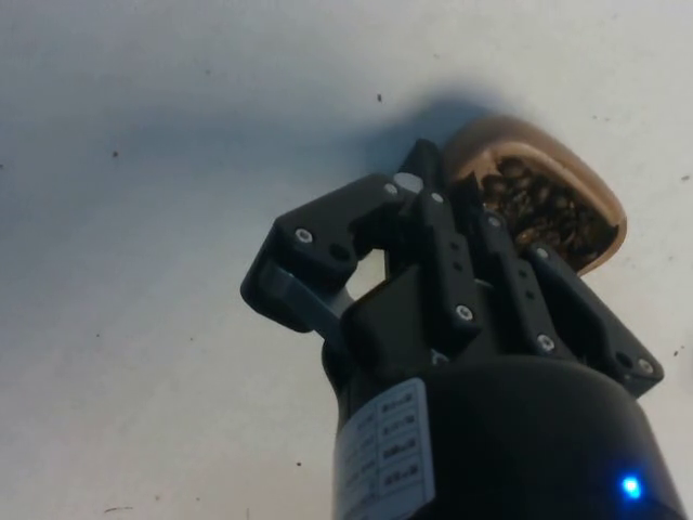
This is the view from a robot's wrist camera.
- What's the depth of the point at (118, 189) in this frame in meters?
- approximately 0.25 meters
- farther from camera: the point at (138, 236) or the point at (430, 178)?
- the point at (138, 236)
- Range to the point at (209, 459) in meters?
- approximately 0.38 meters
